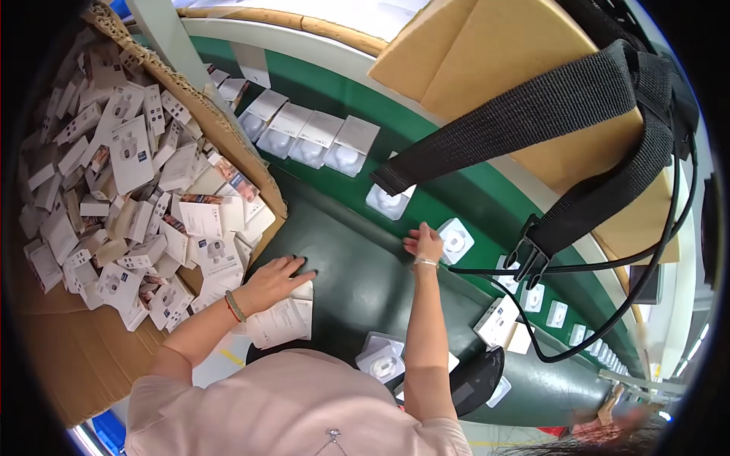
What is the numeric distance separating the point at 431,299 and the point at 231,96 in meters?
0.727

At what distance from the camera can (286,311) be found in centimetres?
44.0

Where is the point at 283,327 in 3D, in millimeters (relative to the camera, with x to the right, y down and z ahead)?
(-163, 199, 431)

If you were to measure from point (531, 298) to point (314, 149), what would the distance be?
0.743 m

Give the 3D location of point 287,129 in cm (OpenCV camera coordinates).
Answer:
(-19.2, -25.5, 53.0)

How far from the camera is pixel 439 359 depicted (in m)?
0.328

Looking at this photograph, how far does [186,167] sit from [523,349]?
978 millimetres

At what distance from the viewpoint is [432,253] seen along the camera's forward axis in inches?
17.37

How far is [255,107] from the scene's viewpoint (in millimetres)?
527

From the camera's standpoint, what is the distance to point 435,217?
557 mm

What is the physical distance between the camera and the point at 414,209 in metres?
0.548

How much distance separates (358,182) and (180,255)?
461 millimetres

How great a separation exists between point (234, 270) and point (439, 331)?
401 millimetres

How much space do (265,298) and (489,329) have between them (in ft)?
1.780

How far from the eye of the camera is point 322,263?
0.542 metres

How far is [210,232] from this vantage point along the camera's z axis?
40.6 centimetres

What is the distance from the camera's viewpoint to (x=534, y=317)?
0.566 m

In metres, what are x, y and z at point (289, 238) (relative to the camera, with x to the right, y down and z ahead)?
(-0.173, 0.018, 0.526)
